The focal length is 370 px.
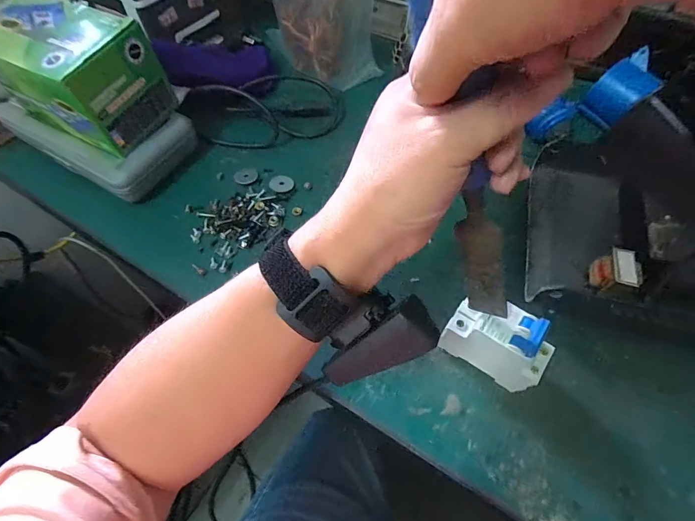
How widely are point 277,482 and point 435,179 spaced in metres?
0.527

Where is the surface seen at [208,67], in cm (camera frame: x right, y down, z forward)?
(-19.7, -27.1, 51.8)

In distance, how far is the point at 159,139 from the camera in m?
0.424

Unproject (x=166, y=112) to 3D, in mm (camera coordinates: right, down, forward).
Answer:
(-216, -175, 432)

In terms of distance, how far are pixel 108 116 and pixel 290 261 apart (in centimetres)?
32.1

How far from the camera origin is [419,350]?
211 mm

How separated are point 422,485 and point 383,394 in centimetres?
79.3

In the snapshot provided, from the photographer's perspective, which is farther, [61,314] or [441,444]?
[61,314]

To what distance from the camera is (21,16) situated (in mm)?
373

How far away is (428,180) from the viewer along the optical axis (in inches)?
6.65

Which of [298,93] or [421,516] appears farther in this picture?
[421,516]

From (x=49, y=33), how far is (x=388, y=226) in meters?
0.426

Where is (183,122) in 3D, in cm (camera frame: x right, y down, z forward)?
(-20.1, -16.7, 44.3)

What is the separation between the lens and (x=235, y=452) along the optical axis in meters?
1.015

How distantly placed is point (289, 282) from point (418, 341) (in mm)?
79

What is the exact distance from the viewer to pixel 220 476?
97.4cm

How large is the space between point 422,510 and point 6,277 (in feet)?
3.415

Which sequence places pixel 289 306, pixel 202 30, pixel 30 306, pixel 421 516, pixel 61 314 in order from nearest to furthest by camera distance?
pixel 289 306, pixel 202 30, pixel 30 306, pixel 61 314, pixel 421 516

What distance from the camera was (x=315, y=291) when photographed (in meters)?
0.187

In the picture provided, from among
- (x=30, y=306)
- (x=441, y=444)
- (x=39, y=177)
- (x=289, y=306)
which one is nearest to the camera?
(x=289, y=306)

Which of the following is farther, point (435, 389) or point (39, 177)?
point (39, 177)

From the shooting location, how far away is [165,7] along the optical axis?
0.500 meters

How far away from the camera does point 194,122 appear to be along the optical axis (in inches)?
18.43
